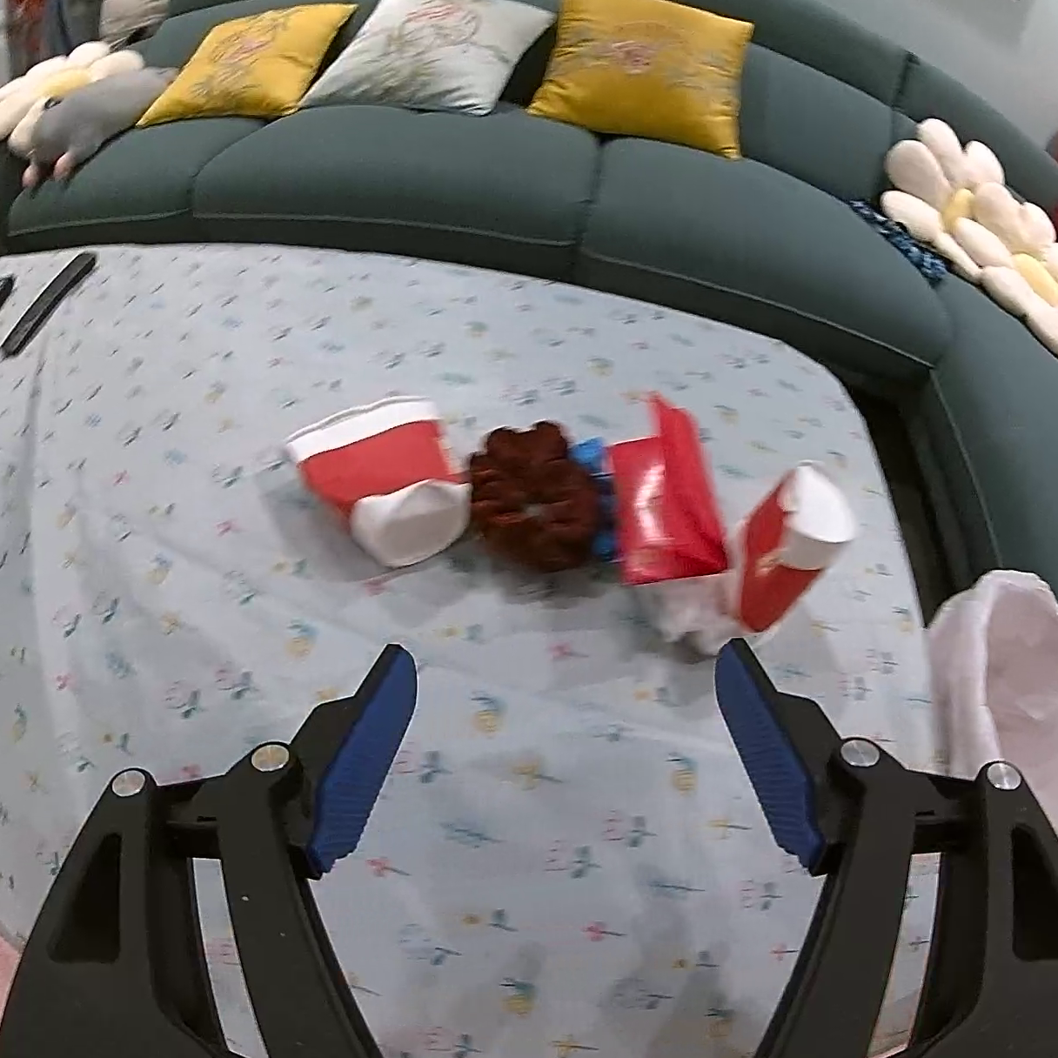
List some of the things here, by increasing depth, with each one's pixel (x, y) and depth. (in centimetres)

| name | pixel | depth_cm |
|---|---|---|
| blue plastic object | [346, 793] | 7.3 |
| blue plastic object | [783, 785] | 7.5 |
| red and white paper cup | [805, 523] | 21.9 |
| red plastic packet | [669, 523] | 22.7 |
| red and white paper cup | [385, 467] | 25.4 |
| brown scrunchie | [533, 505] | 26.8 |
| blue plastic object | [591, 453] | 30.3 |

